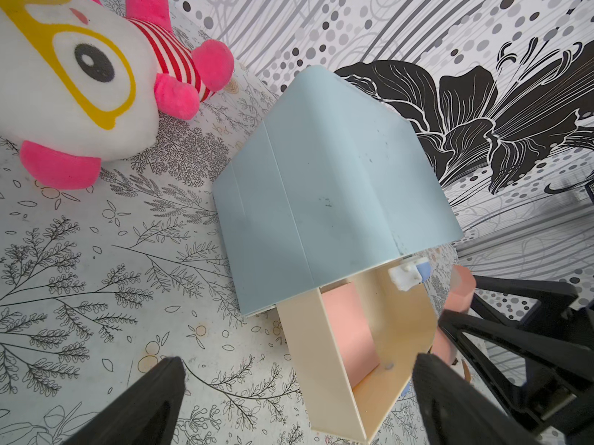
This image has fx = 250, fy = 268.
Query: which of the spot at pixel x=402, y=216 and the spot at pixel x=80, y=203 does the camera see from farther away
Tell me briefly.
Result: Probably the spot at pixel x=80, y=203.
Query: how far away is the spot at pixel x=458, y=58 from the spot at pixel x=298, y=348
Report lengths in mm. Tell me briefly.
Result: My estimate is 472 millimeters.
Query: Determine whether the spot at pixel x=83, y=372 is located at a distance greater than 300 millimeters from the camera. Reply YES or NO.
Result: NO.
Query: Compute the depth of the spot at pixel x=55, y=295 in camera coordinates. Report lengths in mm. Tell me briefly.
Result: The depth is 163 millimeters.
Query: Find the depth of the spot at pixel x=298, y=348. Report lengths in mm. Tell me briefly.
Result: Estimated at 187 millimeters.
Query: How far does the spot at pixel x=280, y=116 lie from the point of view of this shot (mm)? Tell me briefly.
Result: 185 millimeters.
